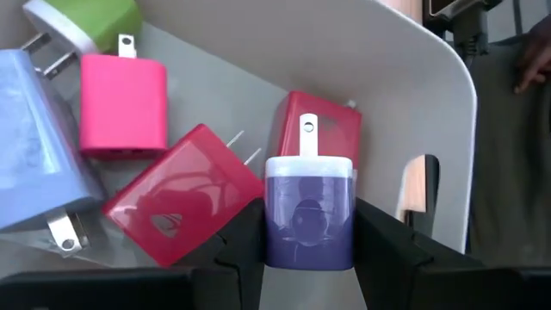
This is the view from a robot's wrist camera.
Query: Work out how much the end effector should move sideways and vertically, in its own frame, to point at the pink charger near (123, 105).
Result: Move the gripper 7.2 cm left and 3.7 cm up.
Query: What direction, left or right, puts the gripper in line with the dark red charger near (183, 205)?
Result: That's left.
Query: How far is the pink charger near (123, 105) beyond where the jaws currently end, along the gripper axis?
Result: Roughly 1.4 cm.
